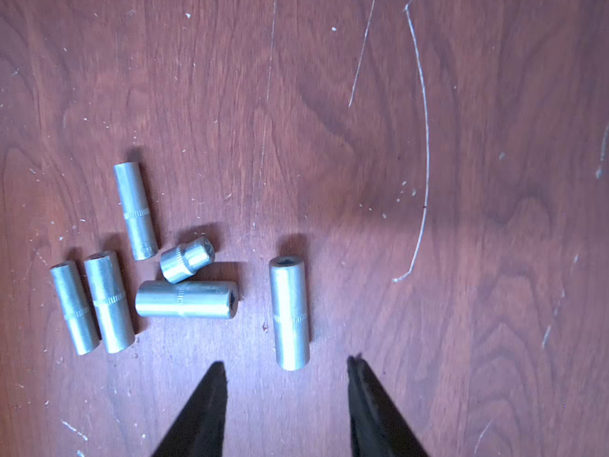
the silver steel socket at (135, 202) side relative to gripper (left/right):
Left.
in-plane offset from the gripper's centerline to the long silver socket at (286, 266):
Left by 0.5 centimeters / up by 0.4 centimeters.
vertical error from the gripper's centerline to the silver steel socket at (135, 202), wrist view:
Up by 2.1 centimeters.
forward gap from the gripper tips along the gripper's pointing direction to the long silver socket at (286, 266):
4.9 centimeters.
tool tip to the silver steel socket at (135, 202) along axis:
7.1 centimeters.
